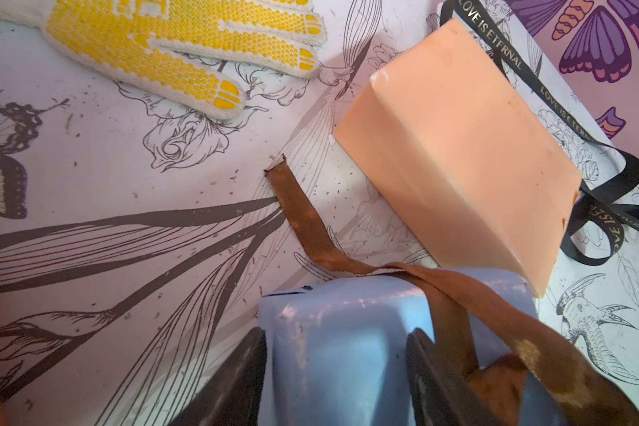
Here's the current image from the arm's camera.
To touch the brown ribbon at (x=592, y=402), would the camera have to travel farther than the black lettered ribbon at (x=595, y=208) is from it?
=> no
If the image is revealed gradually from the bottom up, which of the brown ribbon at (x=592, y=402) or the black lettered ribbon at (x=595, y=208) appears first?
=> the brown ribbon
